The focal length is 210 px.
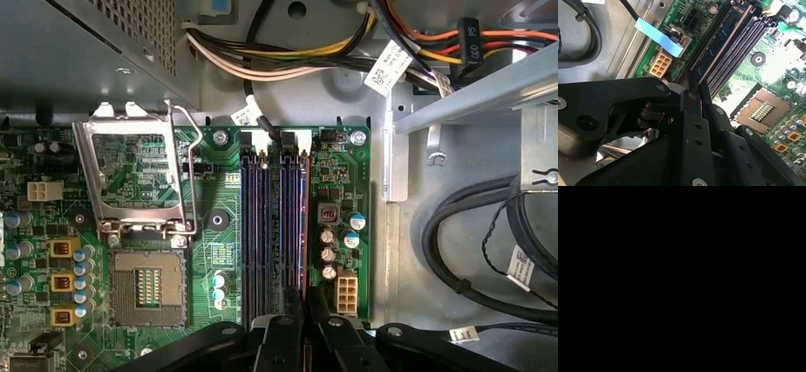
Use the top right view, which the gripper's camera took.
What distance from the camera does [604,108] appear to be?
0.259 feet

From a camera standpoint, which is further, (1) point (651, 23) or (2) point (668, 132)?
(1) point (651, 23)

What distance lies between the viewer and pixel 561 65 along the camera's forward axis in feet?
0.560

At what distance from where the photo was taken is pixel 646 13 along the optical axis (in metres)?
0.161

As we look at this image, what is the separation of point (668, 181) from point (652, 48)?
113mm

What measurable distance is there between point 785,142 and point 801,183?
138 millimetres

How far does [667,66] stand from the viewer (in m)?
0.159

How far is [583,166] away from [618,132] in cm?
3.1

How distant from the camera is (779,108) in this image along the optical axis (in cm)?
19.4

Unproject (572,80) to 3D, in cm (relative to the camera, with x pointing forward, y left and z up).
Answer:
(19.2, 9.8, 1.1)

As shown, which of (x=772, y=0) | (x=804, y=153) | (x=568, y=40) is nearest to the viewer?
(x=772, y=0)

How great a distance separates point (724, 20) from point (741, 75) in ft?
0.181

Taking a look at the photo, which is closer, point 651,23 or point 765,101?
point 651,23

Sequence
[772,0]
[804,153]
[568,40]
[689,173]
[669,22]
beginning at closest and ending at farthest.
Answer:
[689,173] < [772,0] < [669,22] < [568,40] < [804,153]

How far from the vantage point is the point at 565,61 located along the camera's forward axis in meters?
0.171

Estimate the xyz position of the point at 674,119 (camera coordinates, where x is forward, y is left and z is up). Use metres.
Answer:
(0.108, 0.004, -0.013)

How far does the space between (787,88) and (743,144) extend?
0.115m

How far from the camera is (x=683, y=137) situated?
81 mm

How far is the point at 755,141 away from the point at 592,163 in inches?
3.05

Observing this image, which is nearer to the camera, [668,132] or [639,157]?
[639,157]

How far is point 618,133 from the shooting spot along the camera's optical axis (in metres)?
0.097

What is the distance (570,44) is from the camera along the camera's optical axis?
0.175 meters

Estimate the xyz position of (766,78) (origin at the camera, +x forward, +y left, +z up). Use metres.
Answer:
(0.179, -0.071, 0.013)
